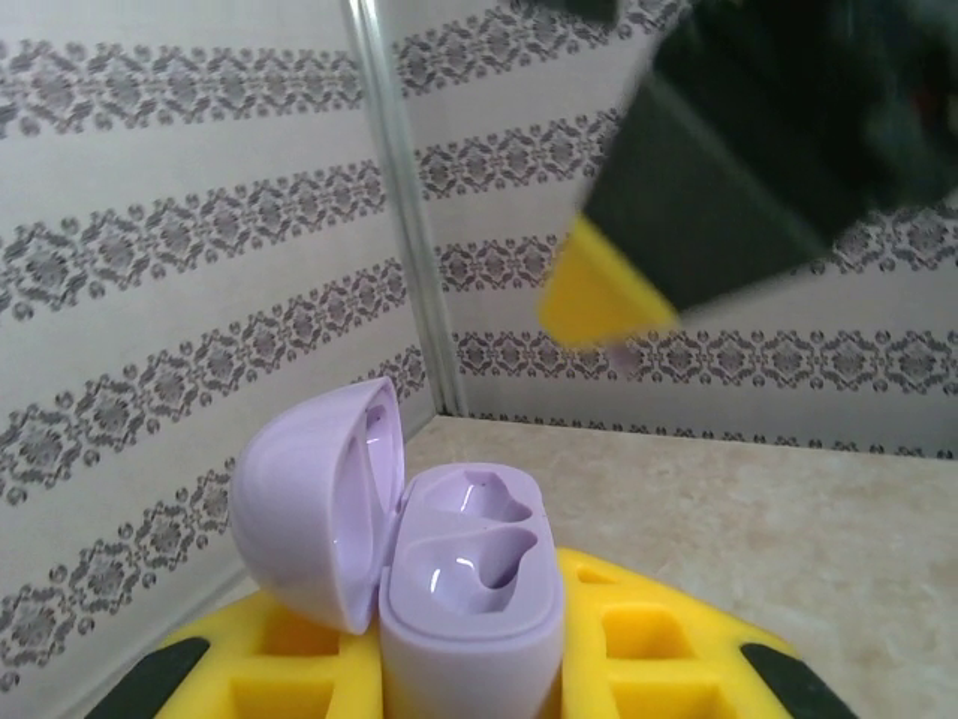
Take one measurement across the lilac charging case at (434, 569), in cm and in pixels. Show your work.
Physical size ≈ 4.1 cm
Opposite edges: (280, 415), (552, 687)
Size in pixels = √((552 − 280)² + (687 − 415)²) = 385 px
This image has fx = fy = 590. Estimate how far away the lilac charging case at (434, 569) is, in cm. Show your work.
Distance from the camera = focal length × physical size ÷ size in pixels = 590 × 4.1 ÷ 385 = 6.3 cm
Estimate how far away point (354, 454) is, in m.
0.07
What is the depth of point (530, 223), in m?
0.76
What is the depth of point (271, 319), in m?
0.67
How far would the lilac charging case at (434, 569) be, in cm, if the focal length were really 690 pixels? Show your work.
Distance from the camera = focal length × physical size ÷ size in pixels = 690 × 4.1 ÷ 385 = 7.3 cm
